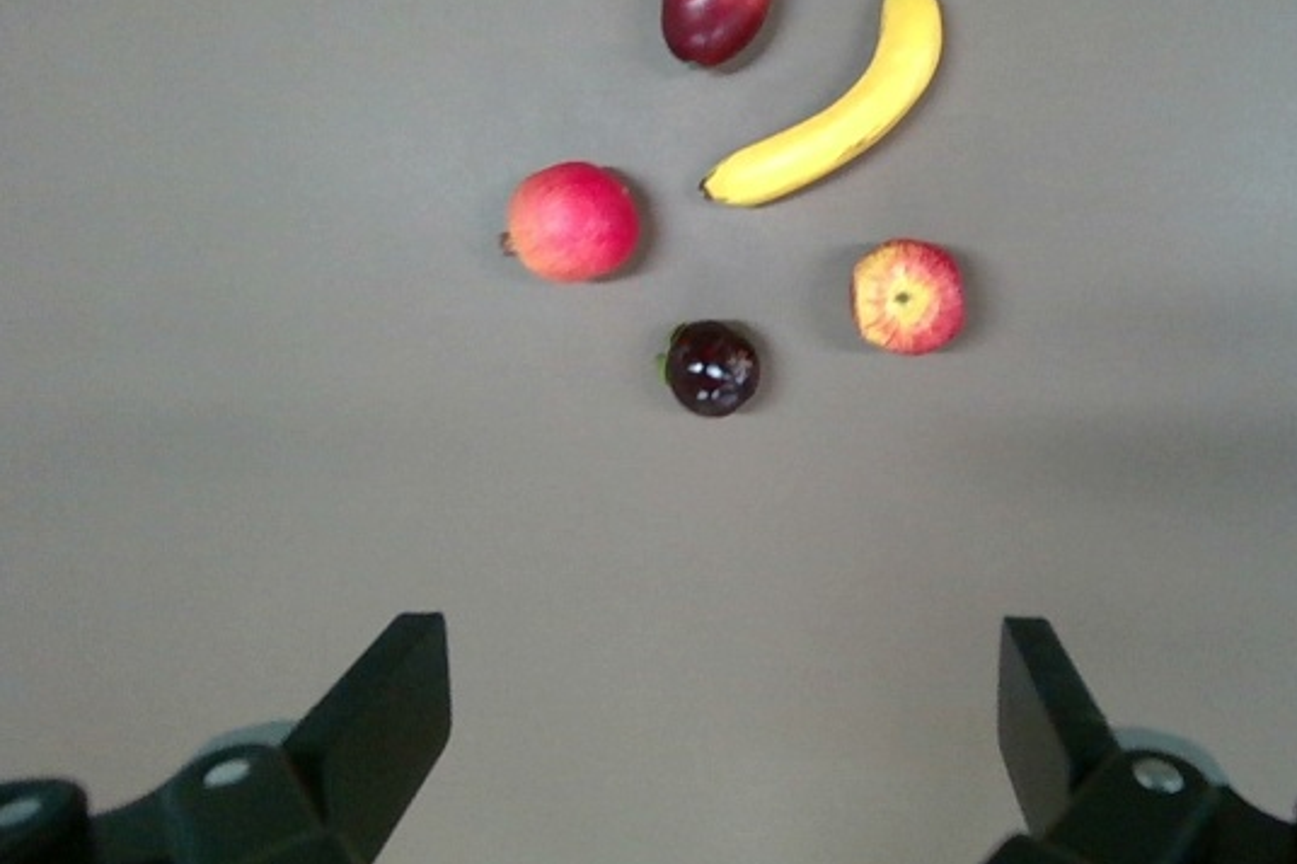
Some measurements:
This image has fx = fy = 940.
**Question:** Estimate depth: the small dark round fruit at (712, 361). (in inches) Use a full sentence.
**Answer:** The z-distance from the camera to the small dark round fruit at (712, 361) is 22.6 inches.

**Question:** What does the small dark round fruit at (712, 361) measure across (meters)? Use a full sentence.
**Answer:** Edge to edge, the small dark round fruit at (712, 361) spans 0.058 meters.

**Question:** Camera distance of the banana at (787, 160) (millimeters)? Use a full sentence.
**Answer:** The banana at (787, 160) appears at a camera distance of 570 millimeters.

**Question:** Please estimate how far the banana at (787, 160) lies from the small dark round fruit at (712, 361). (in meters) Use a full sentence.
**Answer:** The distance separating the banana at (787, 160) and the small dark round fruit at (712, 361) is roughly 0.130 meters.

